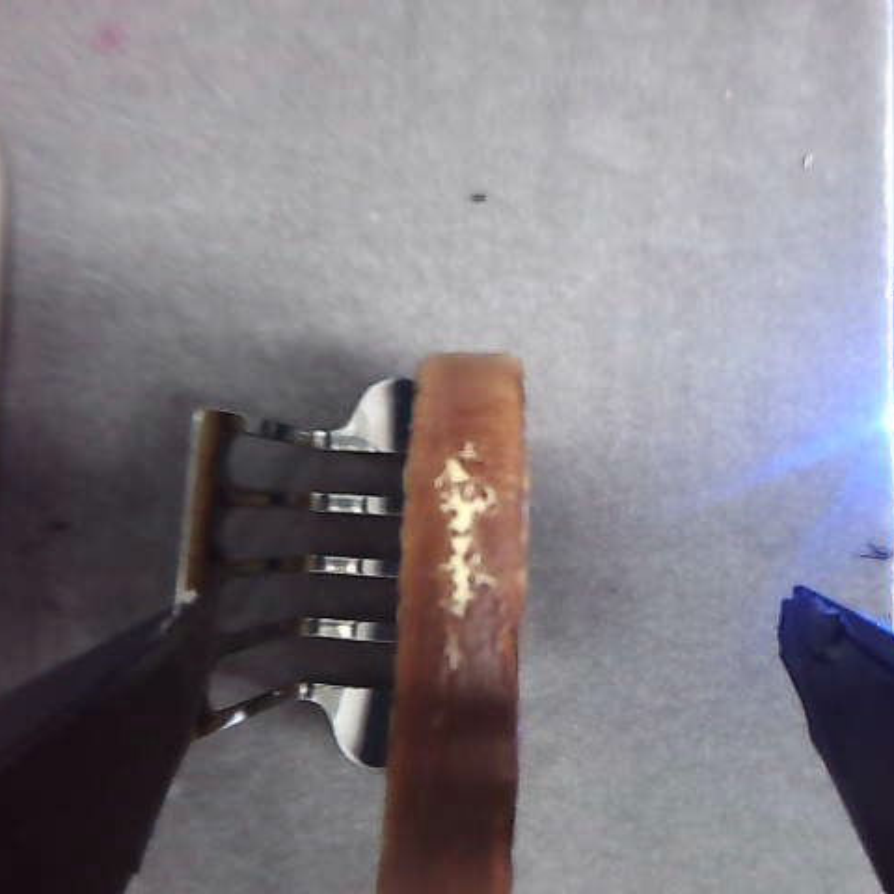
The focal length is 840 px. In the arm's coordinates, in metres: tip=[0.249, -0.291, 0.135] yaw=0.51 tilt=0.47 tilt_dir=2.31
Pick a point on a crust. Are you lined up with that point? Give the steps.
Crust: pixel (460, 617)
Spot straight below the gripper: (501, 618)
Gap right in the image ≈ -0.003 m
Gap up in the image ≈ 0.002 m
Image right, in the arm's axes = (cos(yaw), sin(yaw)) = (cos(0.51), sin(0.51)) = (0.873, 0.488)
Image up, in the arm's axes = (-sin(yaw), cos(yaw)) = (-0.488, 0.873)
Move = gap right · image right + gap up · image up = -0.003 · (0.873, 0.488) + 0.002 · (-0.488, 0.873) = (-0.004, 0.000) m
New position = tip + move = (0.249, -0.291) + (-0.004, 0.000) = (0.245, -0.291) m
Length of the move = √((-0.004)² + 0.000²) = 0.004 m
Lined up (within 0.02 m)? 0.004 < 0.02, so yes
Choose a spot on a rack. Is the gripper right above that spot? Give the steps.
Rack: pixel (293, 561)
Spot straight below the gripper: (501, 618)
Gap right in the image ≈ -0.079 m
Gap up in the image ≈ 0.005 m
Image right, in the arm's axes = (cos(yaw), sin(yaw)) = (cos(0.51), sin(0.51)) = (0.873, 0.488)
Image up, in the arm's axes = (-sin(yaw), cos(yaw)) = (-0.488, 0.873)
Move = gap right · image right + gap up · image up = -0.079 · (0.873, 0.488) + 0.005 · (-0.488, 0.873) = (-0.071, -0.034) m
New position = tip + move = (0.249, -0.291) + (-0.071, -0.034) = (0.178, -0.325) m
Length of the move = √((-0.071)² + (-0.034)²) = 0.079 m
Lined up (within 0.02 m)? 0.079 ≥ 0.02, so no
